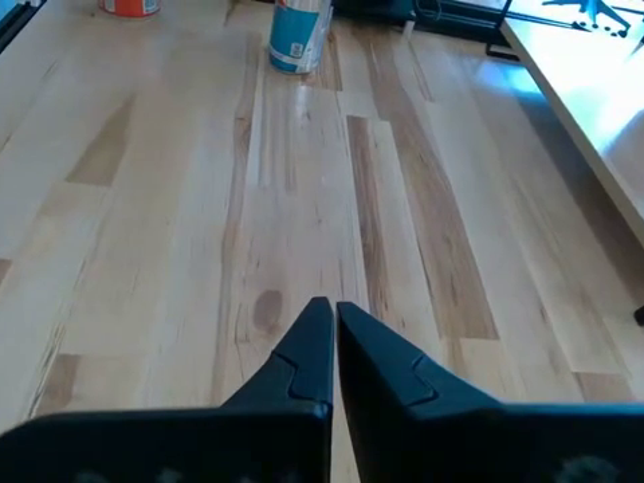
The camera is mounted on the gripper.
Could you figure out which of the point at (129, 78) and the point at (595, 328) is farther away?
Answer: The point at (129, 78)
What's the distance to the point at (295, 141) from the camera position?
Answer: About 37.9 centimeters
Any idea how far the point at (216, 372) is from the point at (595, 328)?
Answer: About 26.4 centimeters
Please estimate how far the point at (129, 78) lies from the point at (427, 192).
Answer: About 28.5 centimeters
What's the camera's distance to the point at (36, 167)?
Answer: About 29.9 centimeters
